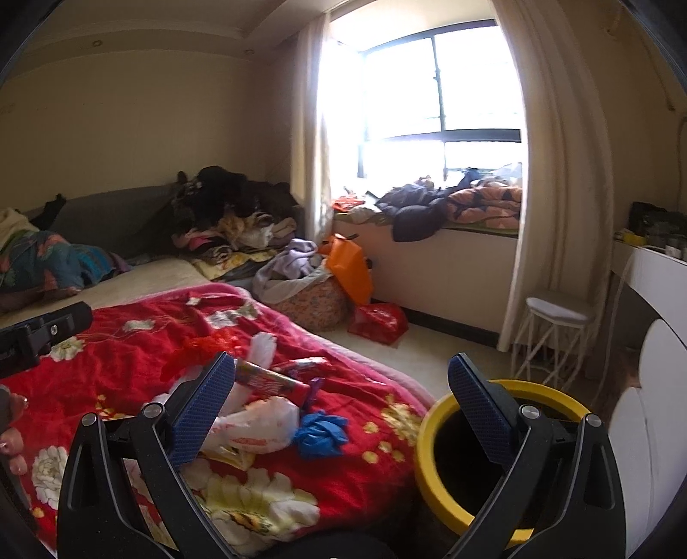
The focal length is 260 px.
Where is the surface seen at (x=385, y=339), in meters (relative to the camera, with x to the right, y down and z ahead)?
(0.258, 0.338, 1.530)

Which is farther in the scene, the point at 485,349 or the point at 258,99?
the point at 258,99

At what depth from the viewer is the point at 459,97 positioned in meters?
1.724

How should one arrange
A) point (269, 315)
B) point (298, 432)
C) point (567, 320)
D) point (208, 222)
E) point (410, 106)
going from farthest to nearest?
point (410, 106)
point (208, 222)
point (567, 320)
point (269, 315)
point (298, 432)

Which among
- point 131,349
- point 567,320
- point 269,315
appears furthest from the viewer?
point 567,320

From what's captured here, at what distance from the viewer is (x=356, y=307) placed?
67.20 inches

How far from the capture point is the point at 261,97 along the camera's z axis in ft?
7.866

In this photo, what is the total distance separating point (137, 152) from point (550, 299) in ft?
10.350

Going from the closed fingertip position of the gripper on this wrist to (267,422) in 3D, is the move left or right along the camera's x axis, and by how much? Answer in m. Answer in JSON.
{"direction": "left", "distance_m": 0.076}

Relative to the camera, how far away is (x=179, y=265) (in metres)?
1.425

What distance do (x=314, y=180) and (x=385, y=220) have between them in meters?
0.632

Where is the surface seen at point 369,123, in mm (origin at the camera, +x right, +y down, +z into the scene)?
(291, -1671, 2415)

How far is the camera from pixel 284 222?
1.978 meters

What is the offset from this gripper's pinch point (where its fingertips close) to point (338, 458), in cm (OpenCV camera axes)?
(-0.6, 16.0, 11.9)

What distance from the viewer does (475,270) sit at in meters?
1.372

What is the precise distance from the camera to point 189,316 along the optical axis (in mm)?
611

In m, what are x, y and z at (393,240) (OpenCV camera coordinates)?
(0.336, -0.279, 1.712)

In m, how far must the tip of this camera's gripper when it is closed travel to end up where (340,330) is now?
1.571

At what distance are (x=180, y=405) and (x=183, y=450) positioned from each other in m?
0.016

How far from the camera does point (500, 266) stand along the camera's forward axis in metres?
1.255

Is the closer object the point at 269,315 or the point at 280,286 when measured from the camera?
the point at 269,315

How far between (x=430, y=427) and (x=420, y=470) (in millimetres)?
70

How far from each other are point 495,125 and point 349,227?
5.002 feet

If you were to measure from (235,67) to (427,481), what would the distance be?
3463mm

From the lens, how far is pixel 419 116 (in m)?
2.045

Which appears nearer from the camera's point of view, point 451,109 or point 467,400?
point 467,400

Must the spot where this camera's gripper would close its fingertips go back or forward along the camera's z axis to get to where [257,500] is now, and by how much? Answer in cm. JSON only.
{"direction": "forward", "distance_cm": 4.8}
